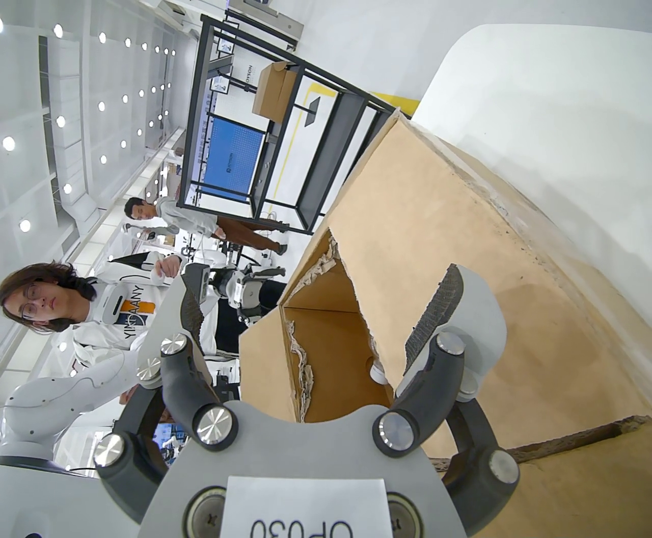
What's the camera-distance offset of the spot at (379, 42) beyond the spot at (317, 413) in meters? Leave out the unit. 1.263
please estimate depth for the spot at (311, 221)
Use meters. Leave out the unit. 1.456
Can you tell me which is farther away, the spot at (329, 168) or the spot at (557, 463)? spot at (329, 168)
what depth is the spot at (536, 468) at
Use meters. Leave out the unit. 0.094
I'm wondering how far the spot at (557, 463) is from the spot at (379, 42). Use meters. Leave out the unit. 2.166
